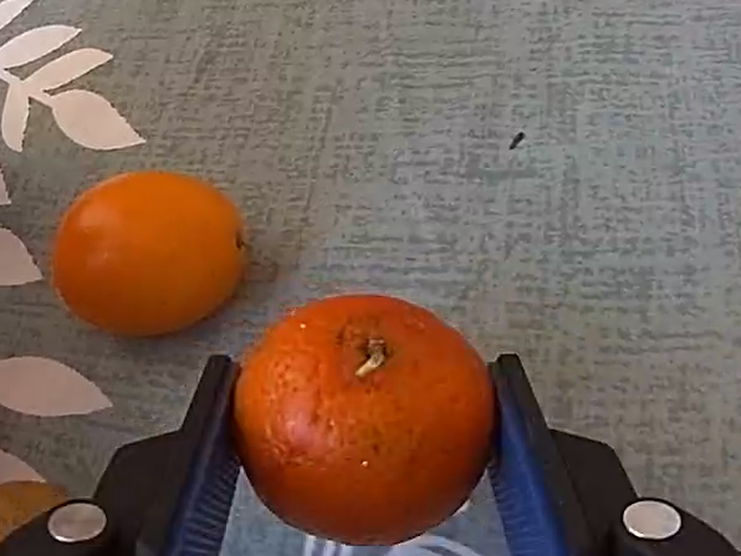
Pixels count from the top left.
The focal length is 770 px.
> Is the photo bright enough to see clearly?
Yes, the scene is lit well enough to see clearly, though the image looks a little soft.
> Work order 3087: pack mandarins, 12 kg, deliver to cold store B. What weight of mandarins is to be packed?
The work order says to pack 12 kg of mandarins.
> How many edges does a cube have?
A cube has twelve edges.
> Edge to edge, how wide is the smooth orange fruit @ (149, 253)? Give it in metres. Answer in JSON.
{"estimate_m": 0.044}
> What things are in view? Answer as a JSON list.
["orange citrus fruit with a stem", "smooth oval orange fruit", "gripper fingers", "grey-green patterned cloth", "small dark speck", "partly visible brownish-orange object"]
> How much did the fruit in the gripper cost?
The photo can't show what the fruit cost, so I can't tell.
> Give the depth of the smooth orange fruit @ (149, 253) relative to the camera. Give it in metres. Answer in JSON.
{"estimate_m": 0.158}
